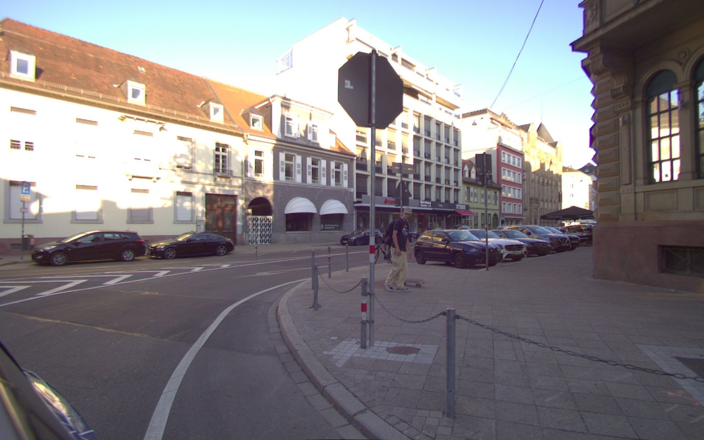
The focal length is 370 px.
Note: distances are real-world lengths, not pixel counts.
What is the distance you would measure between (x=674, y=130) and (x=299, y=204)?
25.4 m

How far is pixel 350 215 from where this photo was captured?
36256 millimetres

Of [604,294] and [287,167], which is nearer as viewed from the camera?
[604,294]

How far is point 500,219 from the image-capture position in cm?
6441

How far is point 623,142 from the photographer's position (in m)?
8.02

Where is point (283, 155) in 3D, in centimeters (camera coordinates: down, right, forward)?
(-508, -519, 3038)

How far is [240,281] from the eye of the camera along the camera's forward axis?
443 inches

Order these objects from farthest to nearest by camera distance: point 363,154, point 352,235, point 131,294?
point 363,154 → point 352,235 → point 131,294

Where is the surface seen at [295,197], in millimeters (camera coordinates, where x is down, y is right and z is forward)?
(-1727, -4337, 31273)

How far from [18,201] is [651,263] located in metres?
25.3

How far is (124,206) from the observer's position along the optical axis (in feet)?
71.3

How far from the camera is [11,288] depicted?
9574 mm

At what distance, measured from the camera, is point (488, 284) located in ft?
27.4

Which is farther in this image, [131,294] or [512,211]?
[512,211]

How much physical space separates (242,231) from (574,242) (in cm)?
2217

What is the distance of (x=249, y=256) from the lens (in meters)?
22.4

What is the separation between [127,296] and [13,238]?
49.5 ft

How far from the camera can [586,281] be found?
27.8 ft

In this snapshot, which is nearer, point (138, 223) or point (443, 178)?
point (138, 223)

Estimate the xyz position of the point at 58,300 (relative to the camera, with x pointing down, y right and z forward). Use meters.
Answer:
(1.73, -6.25, 7.93)

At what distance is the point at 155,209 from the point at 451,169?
40339 mm

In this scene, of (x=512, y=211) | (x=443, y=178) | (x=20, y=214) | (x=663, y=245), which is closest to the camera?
(x=663, y=245)

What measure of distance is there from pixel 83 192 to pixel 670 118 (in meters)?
24.9
